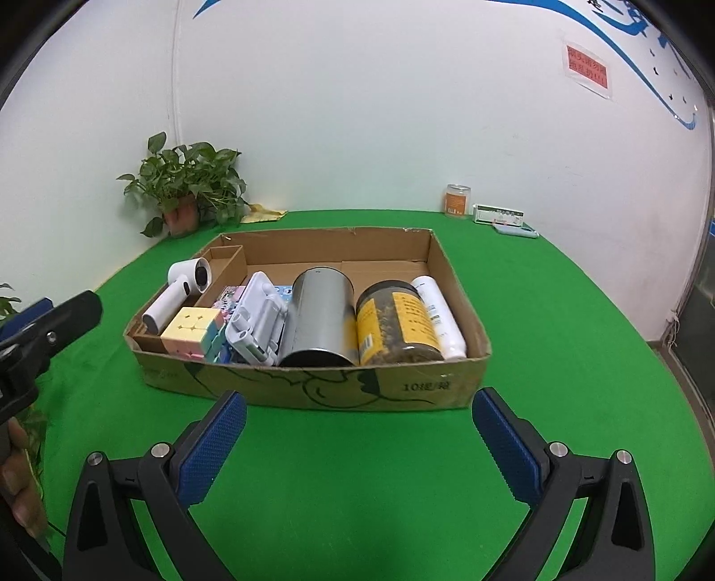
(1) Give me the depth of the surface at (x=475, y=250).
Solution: 23.0 in.
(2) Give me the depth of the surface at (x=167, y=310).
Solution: 10.8 in.
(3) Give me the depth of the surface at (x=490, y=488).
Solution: 7.1 in.
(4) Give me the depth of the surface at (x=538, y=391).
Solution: 10.2 in.
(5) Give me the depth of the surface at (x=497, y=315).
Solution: 14.9 in.
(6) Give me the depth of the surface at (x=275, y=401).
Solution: 9.8 in.
